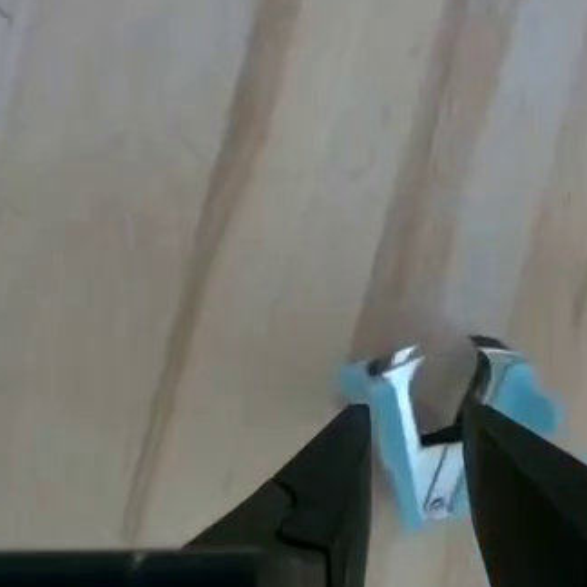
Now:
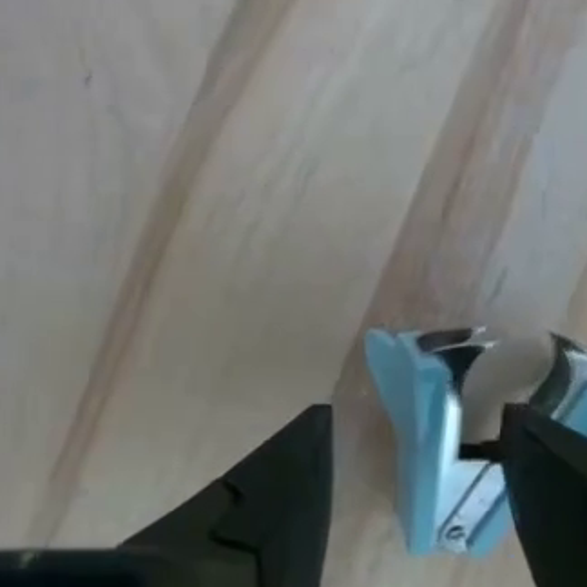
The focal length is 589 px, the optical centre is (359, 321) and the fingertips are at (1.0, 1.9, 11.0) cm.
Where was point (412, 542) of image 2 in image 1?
[403, 515]
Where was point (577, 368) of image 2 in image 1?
[493, 358]
